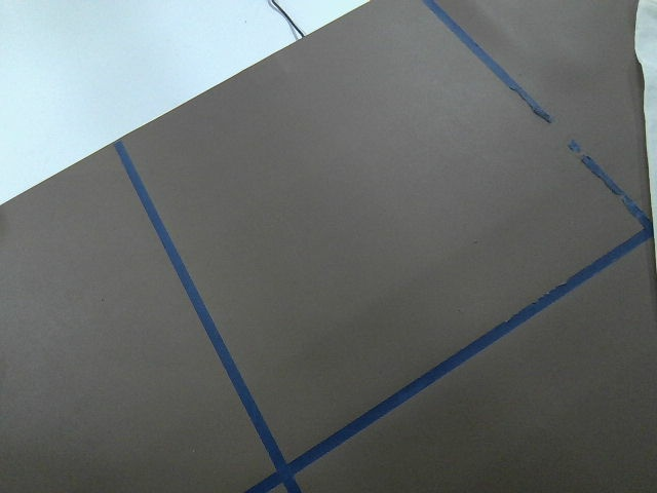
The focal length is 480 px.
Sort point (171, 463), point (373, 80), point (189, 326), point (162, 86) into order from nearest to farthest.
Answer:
point (171, 463)
point (189, 326)
point (373, 80)
point (162, 86)

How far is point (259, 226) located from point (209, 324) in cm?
10.9

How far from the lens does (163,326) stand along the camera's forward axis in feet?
1.515

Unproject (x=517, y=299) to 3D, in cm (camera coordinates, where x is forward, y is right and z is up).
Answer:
(43.6, 17.2, -4.6)

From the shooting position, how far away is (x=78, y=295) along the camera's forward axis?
19.00 inches

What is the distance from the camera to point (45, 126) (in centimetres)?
68.7

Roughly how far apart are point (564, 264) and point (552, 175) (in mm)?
94

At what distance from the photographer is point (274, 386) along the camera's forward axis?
43.1cm

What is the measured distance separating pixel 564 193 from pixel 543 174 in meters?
0.028

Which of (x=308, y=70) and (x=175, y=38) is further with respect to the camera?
(x=175, y=38)

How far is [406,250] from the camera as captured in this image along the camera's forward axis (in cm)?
46.4

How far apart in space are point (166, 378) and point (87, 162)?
0.269 meters

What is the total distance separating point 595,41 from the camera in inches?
20.75

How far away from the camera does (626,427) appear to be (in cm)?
38.9

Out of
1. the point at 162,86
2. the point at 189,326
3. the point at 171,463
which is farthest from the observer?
the point at 162,86

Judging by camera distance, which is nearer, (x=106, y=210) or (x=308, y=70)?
(x=106, y=210)

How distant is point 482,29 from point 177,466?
556 millimetres

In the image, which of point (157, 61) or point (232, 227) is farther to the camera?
point (157, 61)

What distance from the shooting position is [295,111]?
53.5 cm

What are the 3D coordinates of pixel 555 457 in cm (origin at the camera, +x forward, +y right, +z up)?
(38.7, 18.4, -16.9)

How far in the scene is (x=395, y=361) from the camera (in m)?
0.428

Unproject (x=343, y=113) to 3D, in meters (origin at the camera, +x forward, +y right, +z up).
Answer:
(0.528, 0.016, 0.150)

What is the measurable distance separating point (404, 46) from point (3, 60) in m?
0.630
